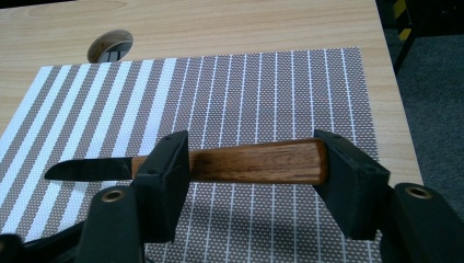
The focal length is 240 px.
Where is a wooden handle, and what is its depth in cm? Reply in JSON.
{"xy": [289, 161], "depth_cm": 9.0}
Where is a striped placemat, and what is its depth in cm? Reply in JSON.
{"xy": [99, 110], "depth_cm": 20.4}
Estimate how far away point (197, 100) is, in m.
0.191
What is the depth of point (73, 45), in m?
0.252
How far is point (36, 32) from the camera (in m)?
0.276
